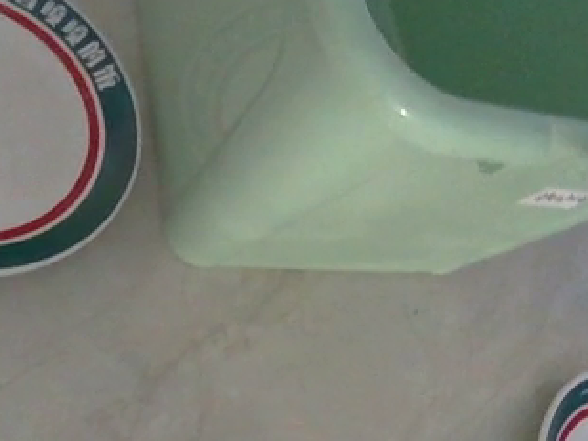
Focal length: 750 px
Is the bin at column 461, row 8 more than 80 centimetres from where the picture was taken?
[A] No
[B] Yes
[A]
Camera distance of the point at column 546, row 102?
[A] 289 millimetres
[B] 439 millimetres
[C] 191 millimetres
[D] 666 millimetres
[B]
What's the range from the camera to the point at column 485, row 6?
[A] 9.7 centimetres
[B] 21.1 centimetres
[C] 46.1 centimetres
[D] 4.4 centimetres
[C]
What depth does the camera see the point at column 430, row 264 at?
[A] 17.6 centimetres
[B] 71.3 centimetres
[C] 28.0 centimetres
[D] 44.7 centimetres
[D]
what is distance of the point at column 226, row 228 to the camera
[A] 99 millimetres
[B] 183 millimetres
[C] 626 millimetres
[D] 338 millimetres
[D]
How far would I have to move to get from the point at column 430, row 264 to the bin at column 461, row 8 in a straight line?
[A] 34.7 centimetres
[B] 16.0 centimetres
[B]
